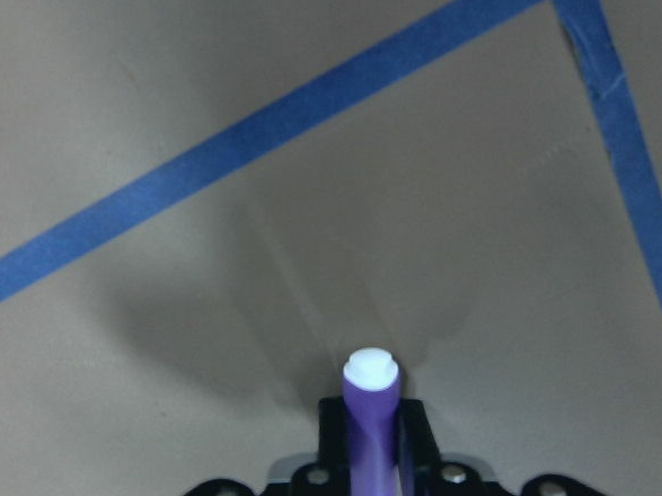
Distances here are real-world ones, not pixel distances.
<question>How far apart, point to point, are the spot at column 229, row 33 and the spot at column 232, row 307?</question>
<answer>approximately 7.0 cm</answer>
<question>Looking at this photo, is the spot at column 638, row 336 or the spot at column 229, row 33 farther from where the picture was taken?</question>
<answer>the spot at column 638, row 336</answer>
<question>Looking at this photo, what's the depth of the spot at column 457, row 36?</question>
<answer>approximately 12.4 cm</answer>
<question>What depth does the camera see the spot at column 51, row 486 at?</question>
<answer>approximately 15.9 cm</answer>
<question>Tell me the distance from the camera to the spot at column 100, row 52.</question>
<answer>approximately 12.1 cm</answer>
